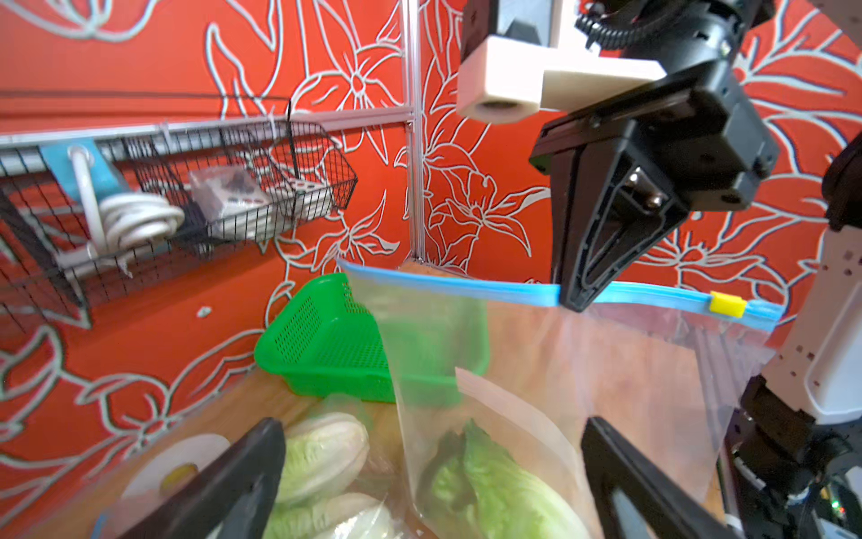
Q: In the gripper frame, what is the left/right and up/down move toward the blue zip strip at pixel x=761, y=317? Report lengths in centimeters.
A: right by 21.3 cm, then down by 3.2 cm
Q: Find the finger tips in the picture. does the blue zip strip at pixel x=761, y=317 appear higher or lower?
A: higher
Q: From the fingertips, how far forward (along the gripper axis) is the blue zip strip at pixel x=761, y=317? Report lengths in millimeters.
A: 98 mm
